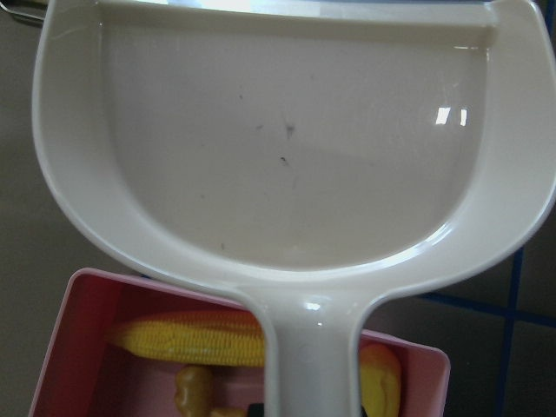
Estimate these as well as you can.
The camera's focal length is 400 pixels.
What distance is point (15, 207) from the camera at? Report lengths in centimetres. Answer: Looks like 43.2 cm.
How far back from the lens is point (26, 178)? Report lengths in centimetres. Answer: Depth: 43.7 cm.
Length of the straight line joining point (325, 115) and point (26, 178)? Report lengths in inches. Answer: Estimated: 14.6 in.
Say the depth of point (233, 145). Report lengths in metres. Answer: I'd say 0.211 m.
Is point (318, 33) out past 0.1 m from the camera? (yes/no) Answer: Yes
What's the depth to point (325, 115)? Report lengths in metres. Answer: About 0.214 m from the camera.
